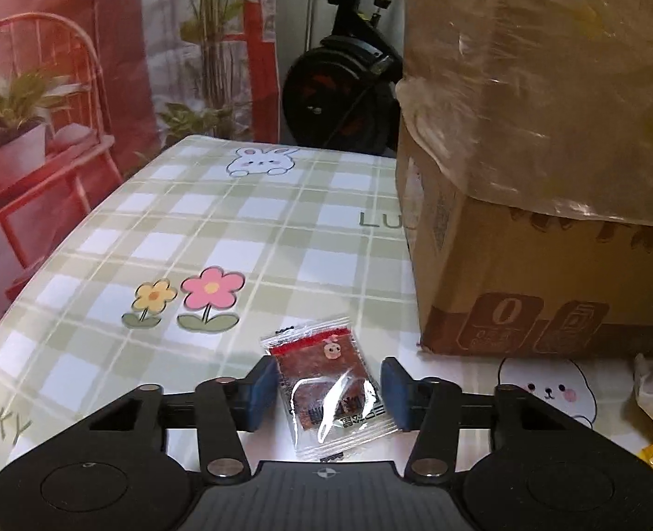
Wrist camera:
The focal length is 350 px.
Question: Is the spot at (439,455) less than 3.9 cm away from where the picture was taken? Answer in JSON.
Answer: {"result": false}

Question: Tell me the distance from the camera to the red snack packet. Answer in cm. Answer in JSON.
Answer: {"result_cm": 15.6}

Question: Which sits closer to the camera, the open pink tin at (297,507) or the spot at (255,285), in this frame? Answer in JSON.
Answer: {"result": null}

Question: i need the depth for the taped cardboard box at (561,164)
Answer in cm. Answer in JSON.
Answer: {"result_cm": 9.2}

